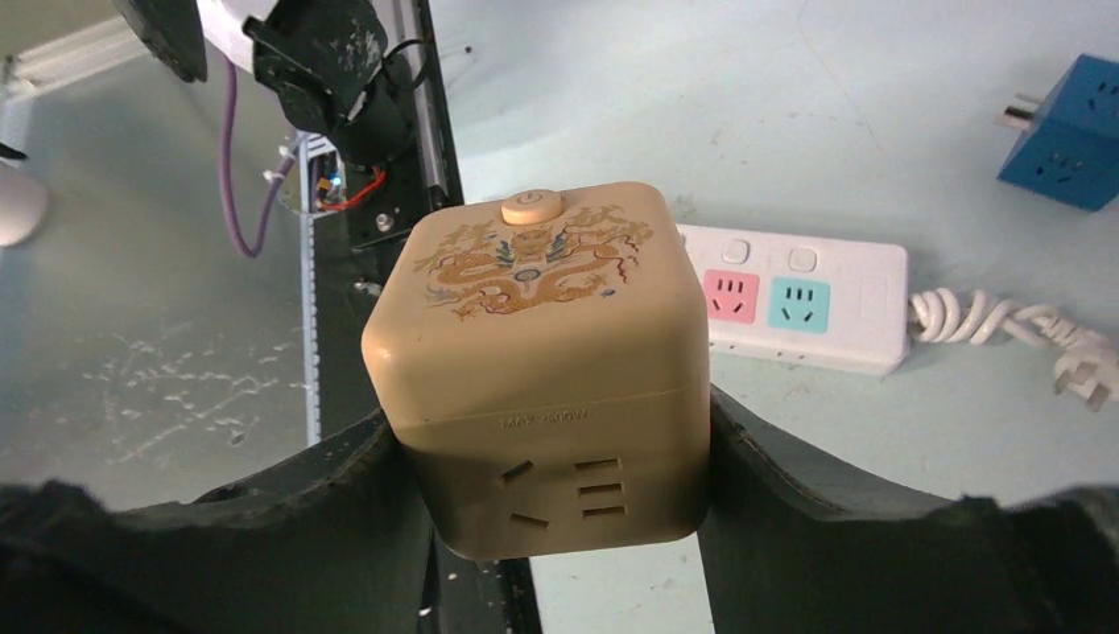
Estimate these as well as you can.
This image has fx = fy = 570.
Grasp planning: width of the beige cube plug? 2.1 inches.
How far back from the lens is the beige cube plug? 3.4 inches.
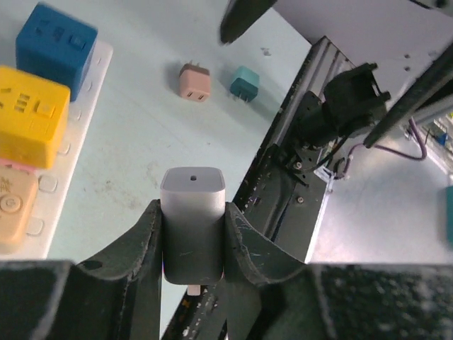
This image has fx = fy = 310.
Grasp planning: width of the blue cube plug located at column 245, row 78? 1.8 inches.
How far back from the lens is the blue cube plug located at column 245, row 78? 19.2 inches.
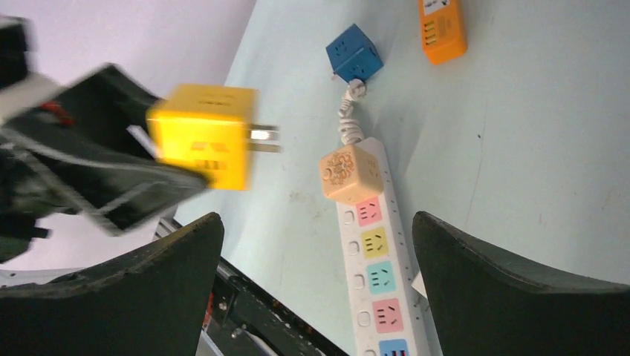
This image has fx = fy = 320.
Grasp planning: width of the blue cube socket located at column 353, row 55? 2.7 inches.
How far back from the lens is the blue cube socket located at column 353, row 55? 18.3 inches.
